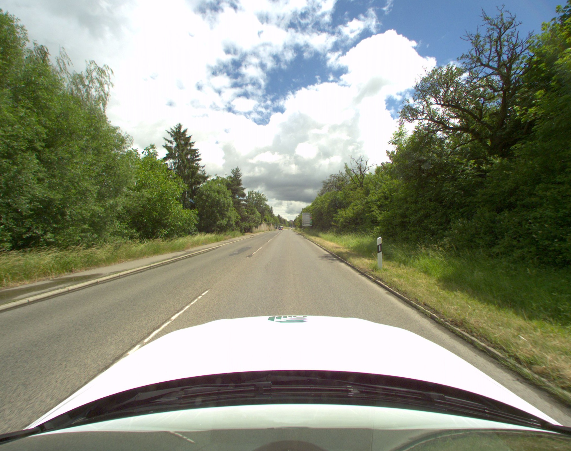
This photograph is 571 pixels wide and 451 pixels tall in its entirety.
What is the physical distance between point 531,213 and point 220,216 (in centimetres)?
3174

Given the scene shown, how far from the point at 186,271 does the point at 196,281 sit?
2.34m

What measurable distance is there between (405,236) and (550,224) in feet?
21.4

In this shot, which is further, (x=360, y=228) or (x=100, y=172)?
(x=360, y=228)

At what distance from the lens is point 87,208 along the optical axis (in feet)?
33.0

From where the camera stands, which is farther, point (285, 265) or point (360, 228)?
point (360, 228)

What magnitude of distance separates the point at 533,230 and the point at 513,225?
120cm

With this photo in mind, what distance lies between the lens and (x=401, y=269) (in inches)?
321

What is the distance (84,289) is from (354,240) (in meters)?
15.0

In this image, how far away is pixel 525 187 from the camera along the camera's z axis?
6.99 m

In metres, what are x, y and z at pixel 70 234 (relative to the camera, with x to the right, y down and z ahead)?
(-8.87, 0.39, 9.80)

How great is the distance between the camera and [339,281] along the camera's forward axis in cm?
665

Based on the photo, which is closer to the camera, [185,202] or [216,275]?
[216,275]

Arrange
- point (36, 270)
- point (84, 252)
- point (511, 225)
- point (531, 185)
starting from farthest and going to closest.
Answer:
point (84, 252), point (36, 270), point (511, 225), point (531, 185)

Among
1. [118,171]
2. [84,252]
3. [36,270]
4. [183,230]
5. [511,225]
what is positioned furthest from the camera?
[183,230]

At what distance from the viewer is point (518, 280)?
4943mm

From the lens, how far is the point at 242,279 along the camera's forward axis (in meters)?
6.95

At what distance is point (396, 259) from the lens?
9765 millimetres

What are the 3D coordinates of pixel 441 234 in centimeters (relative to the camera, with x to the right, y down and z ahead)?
(668, 37, 1027)

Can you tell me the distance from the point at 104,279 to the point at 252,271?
500cm

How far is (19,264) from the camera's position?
728cm

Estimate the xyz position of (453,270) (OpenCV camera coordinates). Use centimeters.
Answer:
(460, 122, 654)

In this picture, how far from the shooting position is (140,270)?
9.87 metres
